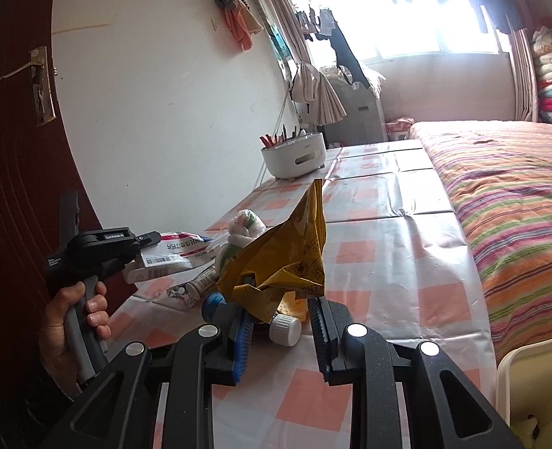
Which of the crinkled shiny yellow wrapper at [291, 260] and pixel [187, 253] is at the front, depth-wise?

the crinkled shiny yellow wrapper at [291, 260]

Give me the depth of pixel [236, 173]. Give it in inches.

41.1 inches

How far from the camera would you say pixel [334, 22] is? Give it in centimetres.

133.3 centimetres

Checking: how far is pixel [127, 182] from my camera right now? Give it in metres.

0.611 metres

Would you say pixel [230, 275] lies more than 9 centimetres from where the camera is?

yep

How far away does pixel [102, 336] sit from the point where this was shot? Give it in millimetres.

186 millimetres

